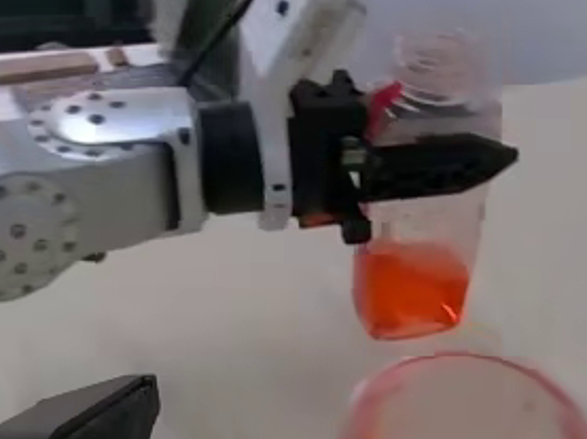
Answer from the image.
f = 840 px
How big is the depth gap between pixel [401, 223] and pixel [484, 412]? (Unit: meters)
Roughly 0.186 meters
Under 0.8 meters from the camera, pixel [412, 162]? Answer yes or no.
Yes
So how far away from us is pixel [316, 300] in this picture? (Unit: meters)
Roughly 0.523 meters
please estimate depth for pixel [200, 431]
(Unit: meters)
Roughly 0.423 meters
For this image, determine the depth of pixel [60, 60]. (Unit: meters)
Roughly 1.258 meters
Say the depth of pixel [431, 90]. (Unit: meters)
Roughly 0.352 meters
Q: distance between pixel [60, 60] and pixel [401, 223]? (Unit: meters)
Roughly 0.983 meters
